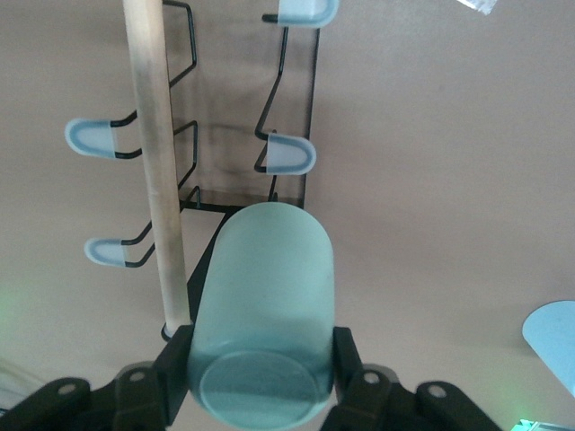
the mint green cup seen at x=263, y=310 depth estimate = 129 mm
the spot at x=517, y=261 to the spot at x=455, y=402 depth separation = 260 mm
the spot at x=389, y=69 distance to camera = 284 mm
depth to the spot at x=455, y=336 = 415 mm
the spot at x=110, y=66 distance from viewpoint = 299 mm
